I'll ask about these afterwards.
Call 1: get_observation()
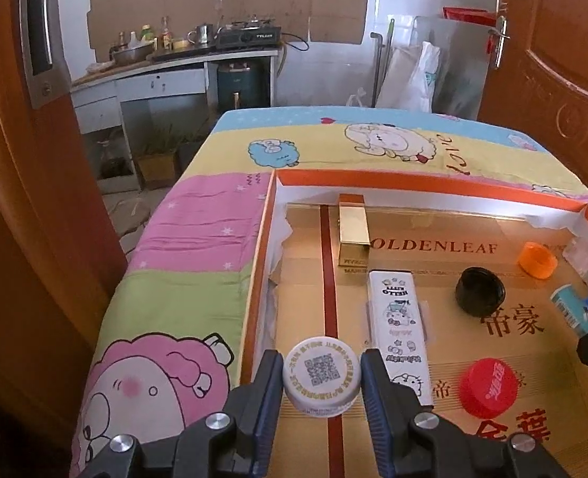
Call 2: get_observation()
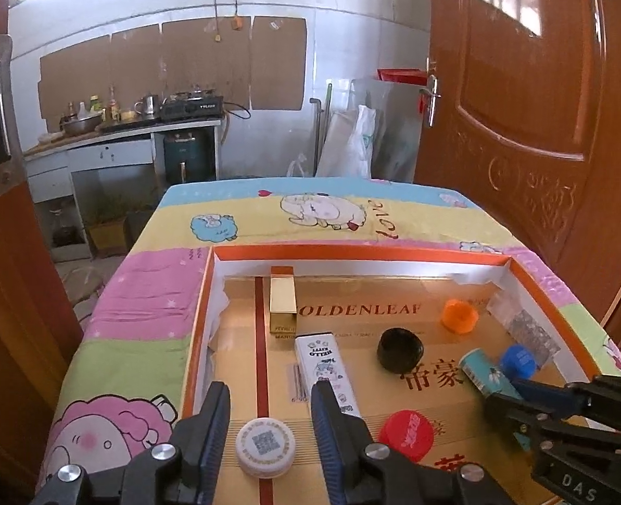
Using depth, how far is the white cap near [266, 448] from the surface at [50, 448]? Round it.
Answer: 13 cm.
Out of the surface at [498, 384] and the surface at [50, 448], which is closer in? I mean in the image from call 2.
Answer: The surface at [50, 448].
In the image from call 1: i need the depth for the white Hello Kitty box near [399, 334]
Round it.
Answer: 14 cm.
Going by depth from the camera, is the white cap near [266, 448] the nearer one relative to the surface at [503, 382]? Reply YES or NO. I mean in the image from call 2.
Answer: YES.
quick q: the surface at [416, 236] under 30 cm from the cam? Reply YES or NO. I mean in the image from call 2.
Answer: NO.
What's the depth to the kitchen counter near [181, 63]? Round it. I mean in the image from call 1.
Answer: 133 cm.
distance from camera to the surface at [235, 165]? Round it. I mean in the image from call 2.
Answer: 201 cm.
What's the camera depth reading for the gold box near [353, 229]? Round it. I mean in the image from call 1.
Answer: 20 cm.
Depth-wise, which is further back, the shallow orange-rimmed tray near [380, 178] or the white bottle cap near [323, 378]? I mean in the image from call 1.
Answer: The shallow orange-rimmed tray.
